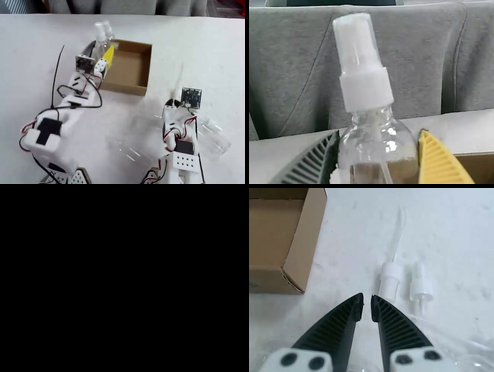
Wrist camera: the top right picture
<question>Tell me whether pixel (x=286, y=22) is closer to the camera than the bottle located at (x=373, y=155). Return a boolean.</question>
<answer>false</answer>
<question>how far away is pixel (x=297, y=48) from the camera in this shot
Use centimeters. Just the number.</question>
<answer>34.6</answer>
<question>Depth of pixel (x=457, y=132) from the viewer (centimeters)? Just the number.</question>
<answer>40.1</answer>
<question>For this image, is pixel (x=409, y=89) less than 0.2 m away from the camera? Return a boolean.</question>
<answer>false</answer>
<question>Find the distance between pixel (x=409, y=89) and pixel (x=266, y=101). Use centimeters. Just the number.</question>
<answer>24.4</answer>
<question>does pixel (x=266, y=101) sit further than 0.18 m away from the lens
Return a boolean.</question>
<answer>true</answer>
